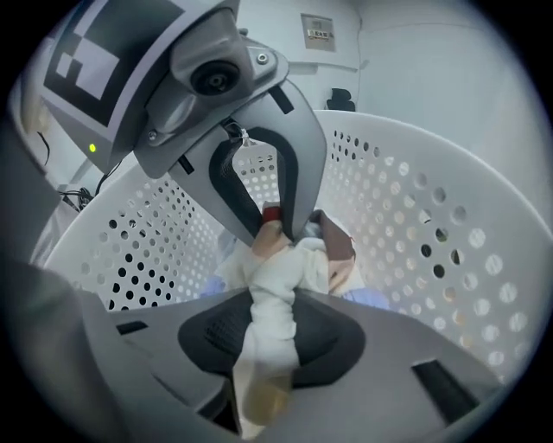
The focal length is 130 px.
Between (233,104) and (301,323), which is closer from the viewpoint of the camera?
(233,104)

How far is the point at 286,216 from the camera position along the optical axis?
0.358ft

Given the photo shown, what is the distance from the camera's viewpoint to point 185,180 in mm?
78

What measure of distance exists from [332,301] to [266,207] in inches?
3.81

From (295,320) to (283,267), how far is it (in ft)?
0.144

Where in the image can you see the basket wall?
[405, 225]

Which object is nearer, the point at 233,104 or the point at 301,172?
the point at 233,104

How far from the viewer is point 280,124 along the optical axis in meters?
0.062

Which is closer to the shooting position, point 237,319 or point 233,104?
point 233,104

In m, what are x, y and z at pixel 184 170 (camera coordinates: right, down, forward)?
(-0.059, -0.032, 0.073)

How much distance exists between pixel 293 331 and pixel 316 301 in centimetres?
3.5

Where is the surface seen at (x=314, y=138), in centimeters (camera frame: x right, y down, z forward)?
(2.4, -4.9, 6.9)

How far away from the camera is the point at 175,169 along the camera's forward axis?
0.232 feet

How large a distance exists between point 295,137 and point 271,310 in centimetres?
12.0

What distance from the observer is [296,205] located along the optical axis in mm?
98

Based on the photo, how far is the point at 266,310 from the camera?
8.8 centimetres

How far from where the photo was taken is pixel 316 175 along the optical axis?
0.085m

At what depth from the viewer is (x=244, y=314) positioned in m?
0.084
